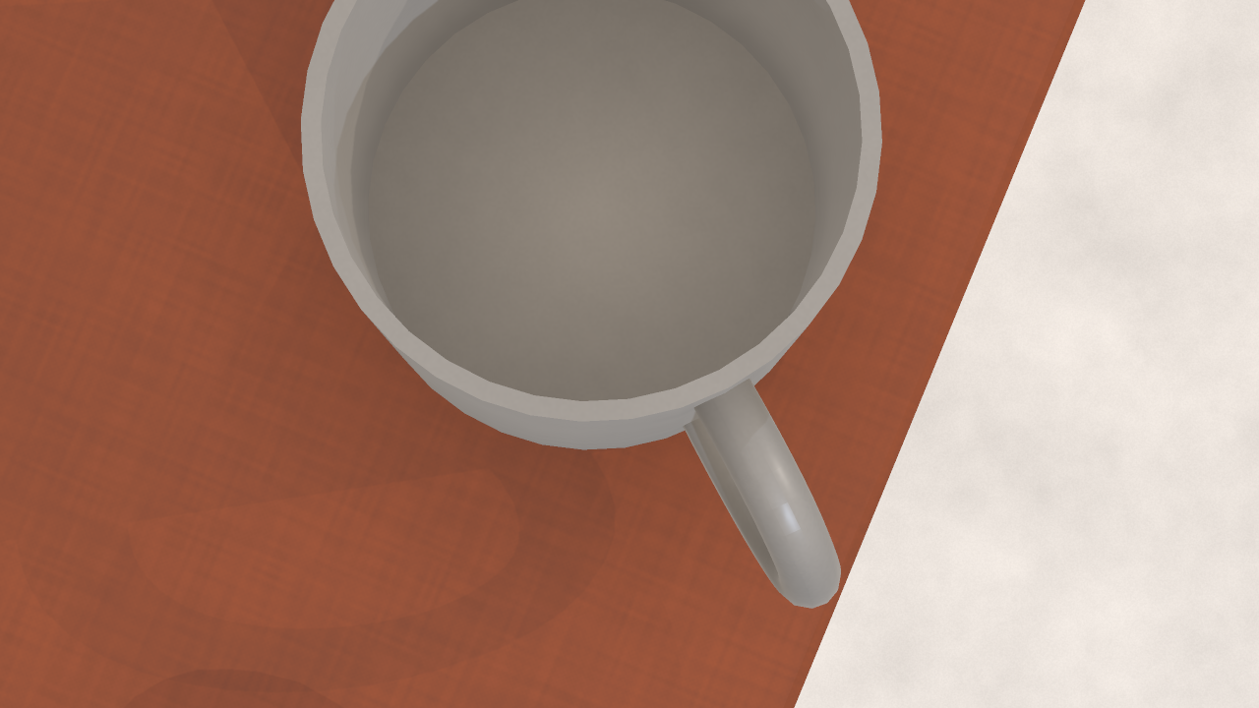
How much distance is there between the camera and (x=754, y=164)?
528 millimetres

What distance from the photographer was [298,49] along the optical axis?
1.747 feet

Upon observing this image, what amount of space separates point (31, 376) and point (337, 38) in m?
0.122

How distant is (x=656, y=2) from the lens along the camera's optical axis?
0.530 m

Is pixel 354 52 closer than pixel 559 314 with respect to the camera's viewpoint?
Yes

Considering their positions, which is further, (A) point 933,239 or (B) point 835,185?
(A) point 933,239

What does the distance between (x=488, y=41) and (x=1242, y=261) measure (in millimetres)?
784

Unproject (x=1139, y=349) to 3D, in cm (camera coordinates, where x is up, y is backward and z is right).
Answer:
(0.2, -125.4, 21.9)

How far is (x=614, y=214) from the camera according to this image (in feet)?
1.728

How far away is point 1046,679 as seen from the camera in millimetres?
1243

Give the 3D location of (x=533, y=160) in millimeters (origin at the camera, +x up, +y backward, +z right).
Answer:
(35, -527, -17)

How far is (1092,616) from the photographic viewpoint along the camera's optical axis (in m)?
1.245

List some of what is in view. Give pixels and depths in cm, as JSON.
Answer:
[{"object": "mug", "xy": [604, 218], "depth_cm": 52.7}]

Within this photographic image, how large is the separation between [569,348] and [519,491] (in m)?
0.027

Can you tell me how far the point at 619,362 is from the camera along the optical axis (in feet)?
1.721

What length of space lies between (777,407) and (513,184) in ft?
0.204

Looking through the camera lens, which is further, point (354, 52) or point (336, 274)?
point (336, 274)

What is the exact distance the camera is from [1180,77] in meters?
1.263
